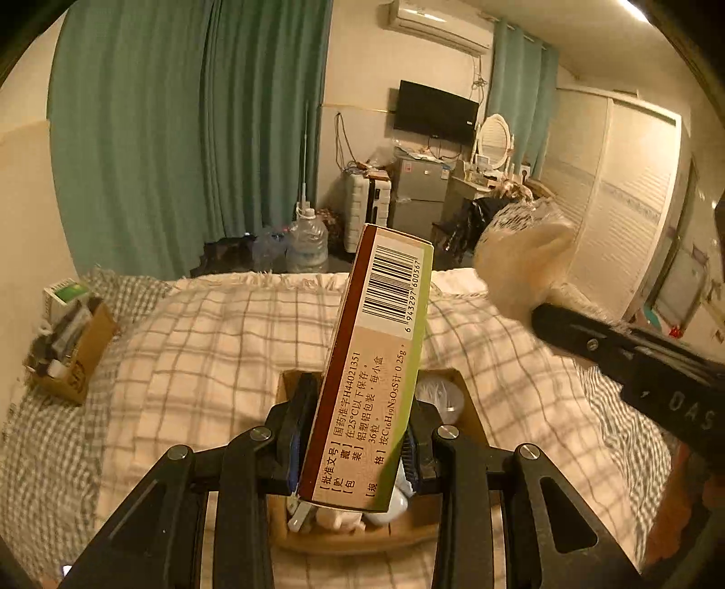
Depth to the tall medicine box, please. Approx. 3.3 inches.
